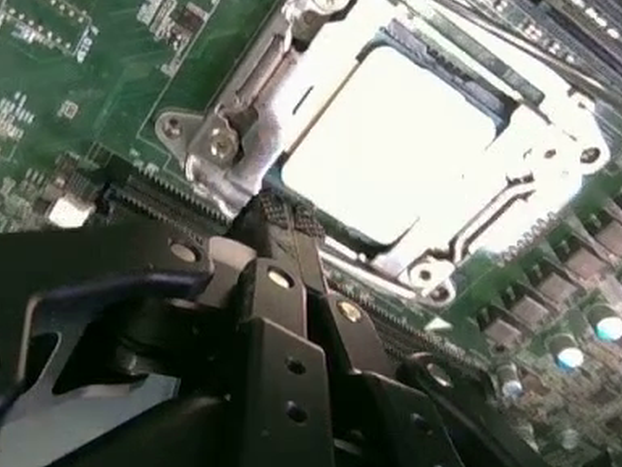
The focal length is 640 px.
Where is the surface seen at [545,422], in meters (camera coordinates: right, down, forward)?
(0.082, 0.067, 0.233)

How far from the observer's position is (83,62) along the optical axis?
158 millimetres

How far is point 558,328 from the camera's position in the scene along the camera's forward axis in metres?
0.21

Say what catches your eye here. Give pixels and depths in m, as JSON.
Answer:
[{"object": "cpu cover", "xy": [259, 88], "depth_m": 0.158}]

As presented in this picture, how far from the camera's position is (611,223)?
0.600 feet

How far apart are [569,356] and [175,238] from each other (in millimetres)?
143

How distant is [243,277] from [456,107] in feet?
0.24

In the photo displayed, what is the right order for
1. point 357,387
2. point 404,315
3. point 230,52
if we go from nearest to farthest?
1. point 357,387
2. point 230,52
3. point 404,315

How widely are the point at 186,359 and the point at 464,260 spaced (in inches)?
4.12

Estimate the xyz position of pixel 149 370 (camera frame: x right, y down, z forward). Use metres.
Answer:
(-0.027, 0.023, 0.105)

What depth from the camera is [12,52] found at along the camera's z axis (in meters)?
0.16

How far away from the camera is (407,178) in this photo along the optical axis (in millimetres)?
171

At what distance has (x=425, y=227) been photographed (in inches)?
7.09

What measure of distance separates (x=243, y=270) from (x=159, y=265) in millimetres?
23

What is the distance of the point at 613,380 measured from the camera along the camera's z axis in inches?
8.77

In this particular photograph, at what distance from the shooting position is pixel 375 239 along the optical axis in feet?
0.59

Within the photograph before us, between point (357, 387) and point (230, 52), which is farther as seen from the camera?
point (230, 52)

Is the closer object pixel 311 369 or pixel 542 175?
pixel 311 369
